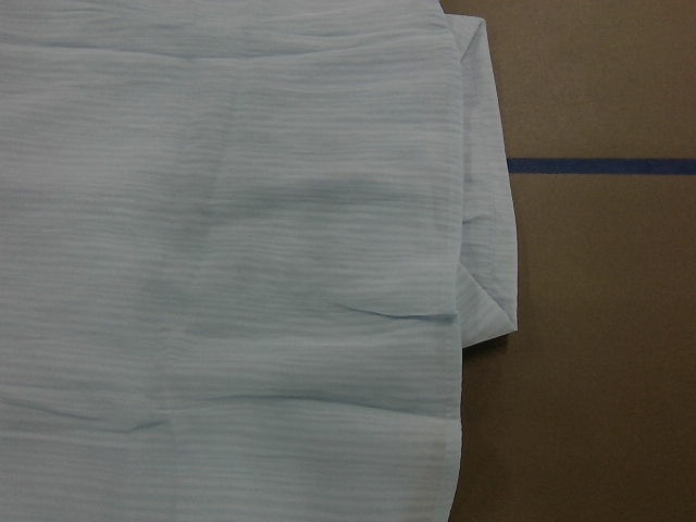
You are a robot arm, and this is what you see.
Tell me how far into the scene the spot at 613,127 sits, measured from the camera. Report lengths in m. 0.30
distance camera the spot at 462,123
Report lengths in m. 0.31
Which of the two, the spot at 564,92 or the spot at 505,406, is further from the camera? spot at 564,92
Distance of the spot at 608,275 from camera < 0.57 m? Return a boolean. true
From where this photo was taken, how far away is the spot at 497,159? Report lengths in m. 0.30
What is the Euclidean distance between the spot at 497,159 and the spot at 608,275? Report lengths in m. 0.09
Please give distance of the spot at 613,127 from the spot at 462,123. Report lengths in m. 0.09
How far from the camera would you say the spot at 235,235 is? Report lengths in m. 0.30
